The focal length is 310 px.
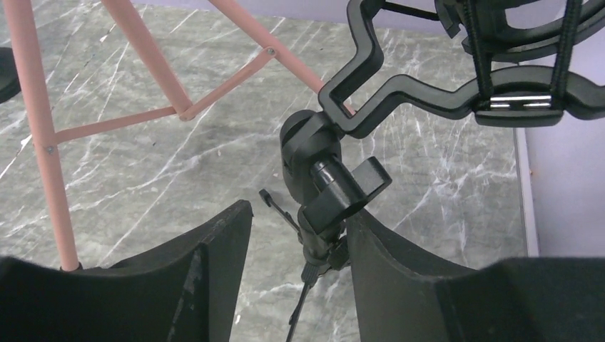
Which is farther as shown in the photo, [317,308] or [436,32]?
[436,32]

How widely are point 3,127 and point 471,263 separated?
600 mm

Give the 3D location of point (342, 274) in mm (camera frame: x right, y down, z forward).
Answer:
(33, 103, 302)

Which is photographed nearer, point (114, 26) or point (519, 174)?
point (519, 174)

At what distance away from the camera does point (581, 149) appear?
0.309 metres

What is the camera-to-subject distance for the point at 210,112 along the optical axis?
0.405 meters

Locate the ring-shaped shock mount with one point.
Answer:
[456,95]

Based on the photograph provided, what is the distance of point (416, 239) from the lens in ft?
1.034

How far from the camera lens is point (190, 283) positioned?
0.074 m

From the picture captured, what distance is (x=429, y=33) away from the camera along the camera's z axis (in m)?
0.452

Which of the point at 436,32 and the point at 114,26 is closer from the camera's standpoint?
the point at 436,32

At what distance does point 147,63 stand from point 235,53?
0.630 feet

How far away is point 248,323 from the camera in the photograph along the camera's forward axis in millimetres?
286

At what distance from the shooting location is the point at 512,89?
0.375 feet

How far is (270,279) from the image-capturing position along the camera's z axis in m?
0.304

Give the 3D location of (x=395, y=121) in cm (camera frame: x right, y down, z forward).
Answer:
(10.8, -6.0, 38.3)

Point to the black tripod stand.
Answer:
[314,178]

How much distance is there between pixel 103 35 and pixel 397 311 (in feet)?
1.972

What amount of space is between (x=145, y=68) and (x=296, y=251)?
351 millimetres
